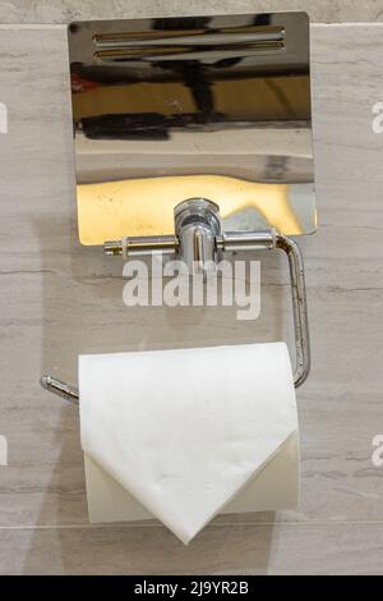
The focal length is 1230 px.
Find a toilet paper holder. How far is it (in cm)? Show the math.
Position in the image: (194, 142)
Opposite edges: (160, 19), (298, 384)
Apparent size = √((298 - 160)² + (384 - 19)²) = 390 px
Actual size ≈ 18.6 cm
Distance = focal length × actual size / apparent size = 1230 × 18.6 / 390 = 58.7 cm
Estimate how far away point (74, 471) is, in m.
0.615
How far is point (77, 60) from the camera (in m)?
0.581
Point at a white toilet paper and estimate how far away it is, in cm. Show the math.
Position in the image: (189, 435)
Opposite edges: (82, 440), (296, 427)
Apparent size = √((296 - 82)² + (440 - 427)²) = 214 px
Actual size ≈ 9.8 cm
Distance = focal length × actual size / apparent size = 1230 × 9.8 / 214 = 56.3 cm
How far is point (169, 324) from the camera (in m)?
0.614
